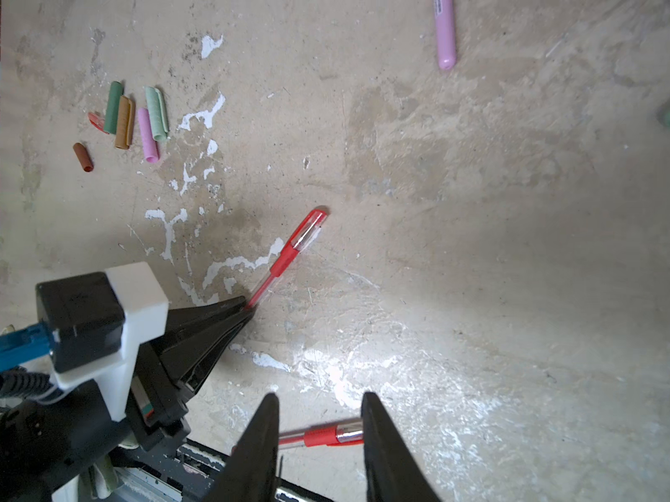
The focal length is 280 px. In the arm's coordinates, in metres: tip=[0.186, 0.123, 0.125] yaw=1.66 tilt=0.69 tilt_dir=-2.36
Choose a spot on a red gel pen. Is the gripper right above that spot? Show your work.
Red gel pen: at (308, 231)
Going straight down, the gripper lands at: (395, 335)
Gap right in the picture ~ -0.068 m
Gap up in the picture ~ 0.071 m
Picture right, in the arm's axes = (cos(yaw), sin(yaw)) = (cos(1.66), sin(1.66)) = (-0.089, 0.996)
Picture up, in the arm's axes = (-sin(yaw), cos(yaw)) = (-0.996, -0.089)
Move = gap right * picture right + gap up * picture up = -0.068 * (-0.089, 0.996) + 0.071 * (-0.996, -0.089) = (-0.065, -0.074) m
New position = tip + move = (0.186, 0.123) + (-0.065, -0.074) = (0.121, 0.049) m
Length of the move = sqrt((-0.065)**2 + (-0.074)**2) = 0.098 m
Lined up (within 0.02 m)? 0.098 >= 0.02, so no
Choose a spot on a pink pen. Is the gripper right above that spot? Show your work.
Pink pen: at (445, 21)
Going straight down, the gripper lands at: (395, 335)
Gap right in the picture ~ 0.035 m
Gap up in the picture ~ 0.191 m
Picture right, in the arm's axes = (cos(yaw), sin(yaw)) = (cos(1.66), sin(1.66)) = (-0.089, 0.996)
Picture up, in the arm's axes = (-sin(yaw), cos(yaw)) = (-0.996, -0.089)
Move = gap right * picture right + gap up * picture up = 0.035 * (-0.089, 0.996) + 0.191 * (-0.996, -0.089) = (-0.193, 0.018) m
New position = tip + move = (0.186, 0.123) + (-0.193, 0.018) = (-0.007, 0.141) m
Length of the move = sqrt((-0.193)**2 + 0.018**2) = 0.194 m
Lined up (within 0.02 m)? 0.194 >= 0.02, so no
